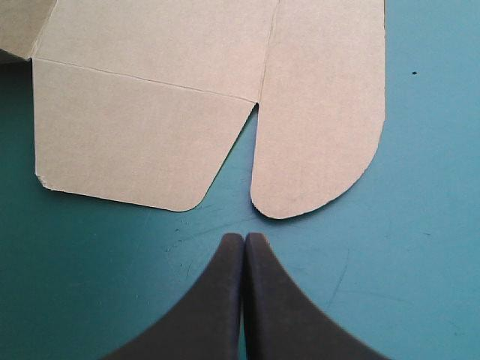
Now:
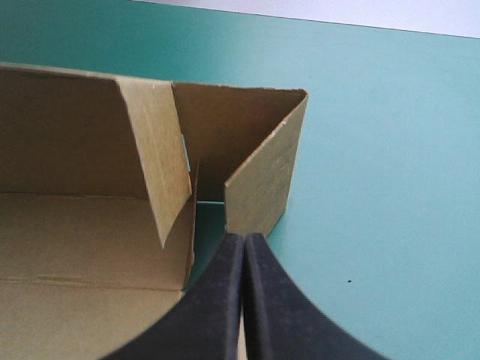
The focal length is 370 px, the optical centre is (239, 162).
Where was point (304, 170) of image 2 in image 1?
out of view
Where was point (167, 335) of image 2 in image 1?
on the gripper
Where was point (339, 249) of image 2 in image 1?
[407, 42]
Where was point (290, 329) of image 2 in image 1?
on the gripper
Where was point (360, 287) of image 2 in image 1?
[430, 81]
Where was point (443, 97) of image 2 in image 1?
out of view
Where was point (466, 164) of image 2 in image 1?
out of view
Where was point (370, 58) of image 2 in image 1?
out of view
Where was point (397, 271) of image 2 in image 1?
[477, 67]
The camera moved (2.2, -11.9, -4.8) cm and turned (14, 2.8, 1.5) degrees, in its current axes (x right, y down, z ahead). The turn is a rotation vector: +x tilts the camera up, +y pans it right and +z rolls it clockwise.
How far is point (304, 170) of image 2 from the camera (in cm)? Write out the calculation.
Match in image 1: out of view, so can't triangulate
Depth ≈ 45.8 cm
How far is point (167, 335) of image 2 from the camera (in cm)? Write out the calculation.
Match in image 1: it moves with the camera, so can't triangulate
Depth ≈ 6.6 cm
